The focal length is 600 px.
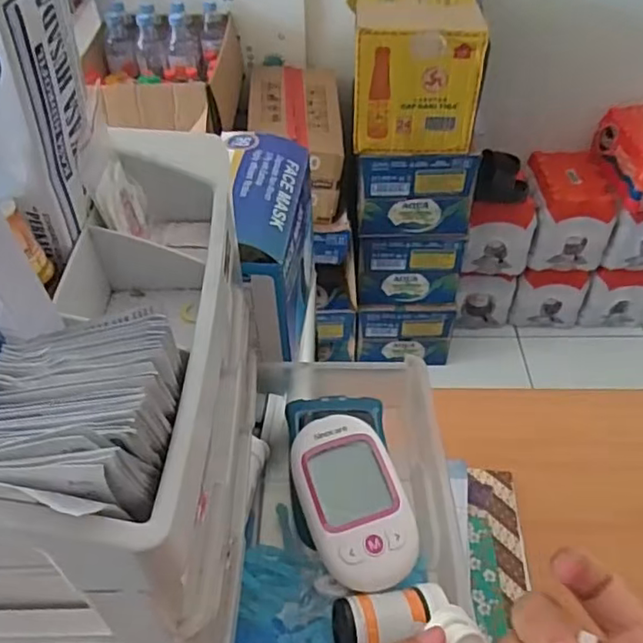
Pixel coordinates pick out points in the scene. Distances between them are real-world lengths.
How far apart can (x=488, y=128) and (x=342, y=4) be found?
3.088 feet

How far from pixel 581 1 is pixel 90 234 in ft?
7.830

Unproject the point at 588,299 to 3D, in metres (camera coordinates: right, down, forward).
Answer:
(0.794, -0.065, 1.795)

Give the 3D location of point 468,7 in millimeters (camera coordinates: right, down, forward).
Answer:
(327, -697, 1336)

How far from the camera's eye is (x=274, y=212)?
15.10 inches

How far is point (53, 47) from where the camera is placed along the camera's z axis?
210 millimetres

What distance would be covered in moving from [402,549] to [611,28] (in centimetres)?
234.0

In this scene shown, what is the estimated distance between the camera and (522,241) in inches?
64.02

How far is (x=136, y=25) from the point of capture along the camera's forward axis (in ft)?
4.722

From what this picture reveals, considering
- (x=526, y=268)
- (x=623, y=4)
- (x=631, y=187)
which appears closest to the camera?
(x=631, y=187)

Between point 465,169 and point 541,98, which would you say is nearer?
point 465,169

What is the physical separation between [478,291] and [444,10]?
2.512 ft

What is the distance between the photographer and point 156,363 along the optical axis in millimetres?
186

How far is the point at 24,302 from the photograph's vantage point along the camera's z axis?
0.188 meters

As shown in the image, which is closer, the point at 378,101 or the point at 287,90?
the point at 378,101

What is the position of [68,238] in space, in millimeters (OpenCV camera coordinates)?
(-100, -33, 237)

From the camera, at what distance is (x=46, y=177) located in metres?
0.218

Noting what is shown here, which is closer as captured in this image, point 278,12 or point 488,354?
point 278,12

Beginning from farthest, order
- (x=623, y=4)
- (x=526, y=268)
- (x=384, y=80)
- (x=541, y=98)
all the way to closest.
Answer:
(x=541, y=98) > (x=623, y=4) > (x=526, y=268) > (x=384, y=80)

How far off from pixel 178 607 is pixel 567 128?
220.1 cm

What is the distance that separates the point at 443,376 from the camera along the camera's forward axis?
69.95 inches

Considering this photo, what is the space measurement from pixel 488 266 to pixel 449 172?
1.308 ft

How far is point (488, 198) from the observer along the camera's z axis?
156.9cm
